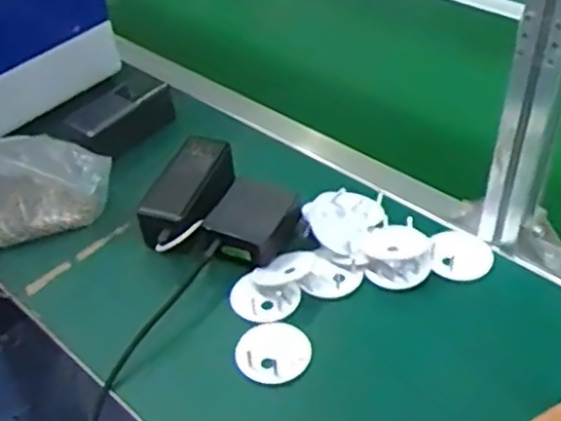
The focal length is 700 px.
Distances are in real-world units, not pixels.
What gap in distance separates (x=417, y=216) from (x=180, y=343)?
0.260 m

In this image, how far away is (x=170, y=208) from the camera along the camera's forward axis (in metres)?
0.672

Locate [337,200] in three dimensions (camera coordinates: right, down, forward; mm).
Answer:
(54, -10, 670)

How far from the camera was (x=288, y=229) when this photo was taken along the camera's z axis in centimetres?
67.7

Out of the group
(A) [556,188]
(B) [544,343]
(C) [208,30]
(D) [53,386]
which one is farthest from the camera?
(C) [208,30]

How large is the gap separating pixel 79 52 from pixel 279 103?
72.0 centimetres

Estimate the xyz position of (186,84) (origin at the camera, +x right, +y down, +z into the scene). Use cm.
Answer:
(-13.0, -17.5, 96.7)

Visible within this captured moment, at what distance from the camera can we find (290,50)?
4.806 ft

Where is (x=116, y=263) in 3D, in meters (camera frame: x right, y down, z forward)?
(-0.159, 0.051, 0.673)

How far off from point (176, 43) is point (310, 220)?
2.334 feet

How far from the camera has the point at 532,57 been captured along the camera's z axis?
54.6 centimetres

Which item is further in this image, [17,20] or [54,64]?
[54,64]

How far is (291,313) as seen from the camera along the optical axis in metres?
0.632

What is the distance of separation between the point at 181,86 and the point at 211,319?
1.445 feet

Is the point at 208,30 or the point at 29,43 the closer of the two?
the point at 29,43

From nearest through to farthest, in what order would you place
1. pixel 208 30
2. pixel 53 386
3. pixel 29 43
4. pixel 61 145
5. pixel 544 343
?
pixel 544 343
pixel 61 145
pixel 29 43
pixel 53 386
pixel 208 30

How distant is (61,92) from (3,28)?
5.24 inches

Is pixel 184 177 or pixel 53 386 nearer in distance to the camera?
pixel 184 177

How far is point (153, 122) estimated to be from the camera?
2.638 ft

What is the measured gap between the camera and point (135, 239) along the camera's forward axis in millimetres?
686

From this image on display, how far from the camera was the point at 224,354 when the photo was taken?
2.053ft

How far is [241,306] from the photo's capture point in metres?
0.641

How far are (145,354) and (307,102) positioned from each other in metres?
1.035
